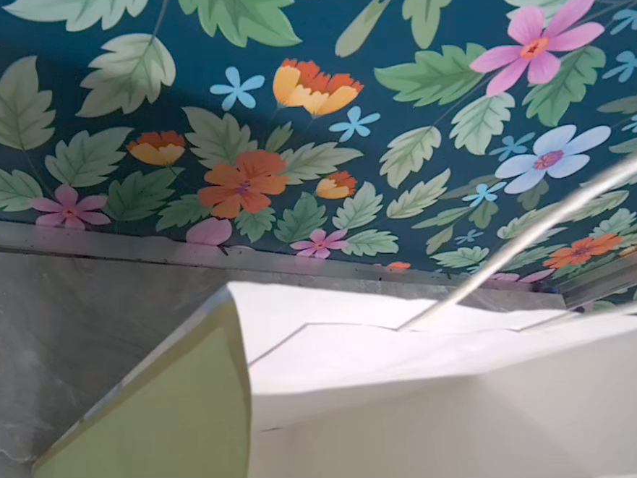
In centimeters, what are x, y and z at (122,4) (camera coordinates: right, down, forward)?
(-9.9, -10.9, 24.2)

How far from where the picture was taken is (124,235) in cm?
40.3

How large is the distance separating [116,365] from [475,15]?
0.316m

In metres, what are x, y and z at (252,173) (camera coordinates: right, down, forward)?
(-0.054, -0.046, 0.383)

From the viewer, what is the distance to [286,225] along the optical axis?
1.505ft

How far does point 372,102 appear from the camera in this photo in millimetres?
350

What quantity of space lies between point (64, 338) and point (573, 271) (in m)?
0.693

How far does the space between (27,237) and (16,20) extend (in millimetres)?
173

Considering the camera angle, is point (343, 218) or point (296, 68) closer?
point (296, 68)

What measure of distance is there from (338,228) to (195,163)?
175mm

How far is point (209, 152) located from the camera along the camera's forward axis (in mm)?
349

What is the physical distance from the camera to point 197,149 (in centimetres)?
34.4

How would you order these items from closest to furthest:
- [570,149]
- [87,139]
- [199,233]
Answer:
[87,139] < [199,233] < [570,149]

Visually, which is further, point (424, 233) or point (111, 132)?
point (424, 233)

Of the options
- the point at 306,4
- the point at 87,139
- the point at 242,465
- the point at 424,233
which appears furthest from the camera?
the point at 424,233

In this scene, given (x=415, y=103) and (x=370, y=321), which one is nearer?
(x=370, y=321)

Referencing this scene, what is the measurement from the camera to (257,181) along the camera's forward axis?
1.285 ft

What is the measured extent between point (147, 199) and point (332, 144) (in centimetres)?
14.9

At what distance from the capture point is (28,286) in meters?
0.323

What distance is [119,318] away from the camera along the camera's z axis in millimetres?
353

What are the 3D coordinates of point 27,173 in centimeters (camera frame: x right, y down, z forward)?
(-20.4, -4.3, 31.7)

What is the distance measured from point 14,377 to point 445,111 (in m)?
0.348

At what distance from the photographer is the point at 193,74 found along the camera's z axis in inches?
11.42
